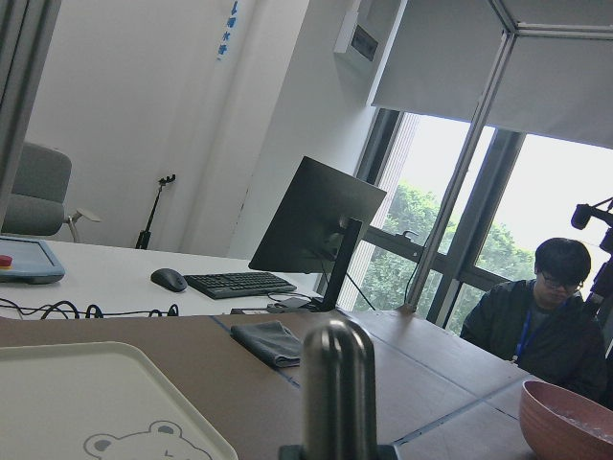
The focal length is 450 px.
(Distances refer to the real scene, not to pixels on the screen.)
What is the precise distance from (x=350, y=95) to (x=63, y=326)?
99.54 inches

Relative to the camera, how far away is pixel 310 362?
126 millimetres

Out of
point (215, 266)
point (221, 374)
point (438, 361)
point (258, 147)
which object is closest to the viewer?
point (221, 374)

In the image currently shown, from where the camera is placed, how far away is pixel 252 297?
137.0 centimetres

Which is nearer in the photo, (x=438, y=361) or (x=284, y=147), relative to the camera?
(x=438, y=361)

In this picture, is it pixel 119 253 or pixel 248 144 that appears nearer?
pixel 119 253

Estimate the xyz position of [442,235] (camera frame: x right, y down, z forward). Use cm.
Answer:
(42.1, 0.8, 139.2)

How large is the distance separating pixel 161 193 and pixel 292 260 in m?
1.87

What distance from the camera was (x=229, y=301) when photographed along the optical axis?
127.4 centimetres

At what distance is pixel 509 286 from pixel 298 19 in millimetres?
1710

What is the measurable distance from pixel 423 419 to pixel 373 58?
2568 mm

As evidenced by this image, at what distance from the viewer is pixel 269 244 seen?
1.14m

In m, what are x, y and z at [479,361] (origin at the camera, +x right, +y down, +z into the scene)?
(0.439, 0.329, 1.136)

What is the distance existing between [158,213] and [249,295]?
1704mm

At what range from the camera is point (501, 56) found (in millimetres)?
1314

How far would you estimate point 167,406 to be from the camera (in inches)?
20.18

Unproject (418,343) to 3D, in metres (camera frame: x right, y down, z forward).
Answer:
(0.277, 0.277, 1.113)

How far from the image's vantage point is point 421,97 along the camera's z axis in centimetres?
275.8

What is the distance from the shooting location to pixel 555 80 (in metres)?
2.31

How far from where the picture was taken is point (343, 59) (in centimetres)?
268.9

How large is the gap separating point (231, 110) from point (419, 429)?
7.452 ft

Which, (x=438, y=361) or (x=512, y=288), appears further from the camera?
(x=512, y=288)

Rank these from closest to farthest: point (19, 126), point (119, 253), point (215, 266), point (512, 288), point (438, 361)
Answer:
point (19, 126) < point (438, 361) < point (119, 253) < point (215, 266) < point (512, 288)
